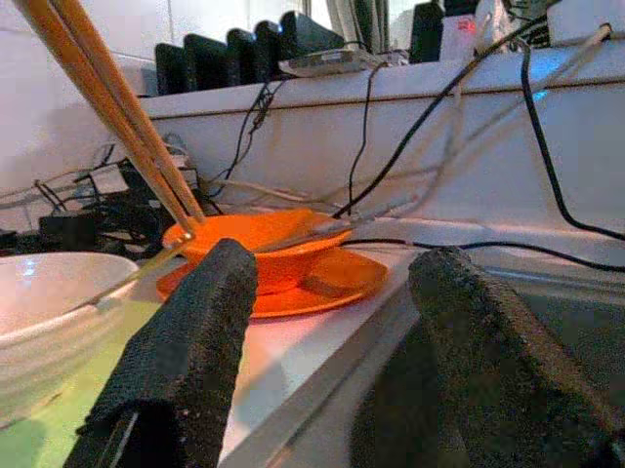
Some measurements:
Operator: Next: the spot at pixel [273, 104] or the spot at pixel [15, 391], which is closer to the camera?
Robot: The spot at pixel [15, 391]
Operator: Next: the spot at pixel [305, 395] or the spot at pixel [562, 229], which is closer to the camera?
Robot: The spot at pixel [305, 395]
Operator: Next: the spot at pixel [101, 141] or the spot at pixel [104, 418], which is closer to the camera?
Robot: The spot at pixel [104, 418]
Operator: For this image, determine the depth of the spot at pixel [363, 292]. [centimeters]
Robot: 34.5 centimeters
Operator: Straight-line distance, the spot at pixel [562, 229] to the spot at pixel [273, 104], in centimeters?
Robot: 41.1 centimeters
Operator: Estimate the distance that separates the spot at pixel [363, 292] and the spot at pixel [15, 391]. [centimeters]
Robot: 24.8 centimeters
